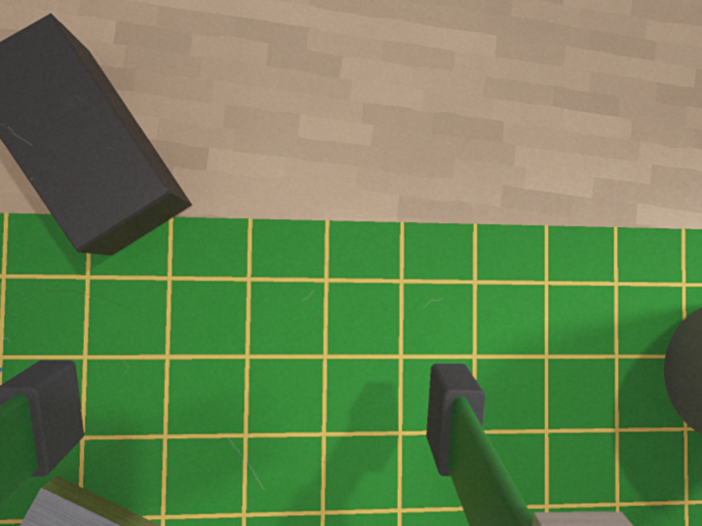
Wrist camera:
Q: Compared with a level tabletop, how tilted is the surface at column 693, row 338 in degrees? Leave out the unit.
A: 79
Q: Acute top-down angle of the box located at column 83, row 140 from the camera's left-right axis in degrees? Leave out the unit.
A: 56
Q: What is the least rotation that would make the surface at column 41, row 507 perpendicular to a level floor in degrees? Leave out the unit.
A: 90
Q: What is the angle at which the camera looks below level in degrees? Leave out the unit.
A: 85
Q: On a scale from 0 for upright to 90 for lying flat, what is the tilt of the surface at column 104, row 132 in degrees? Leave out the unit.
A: 90
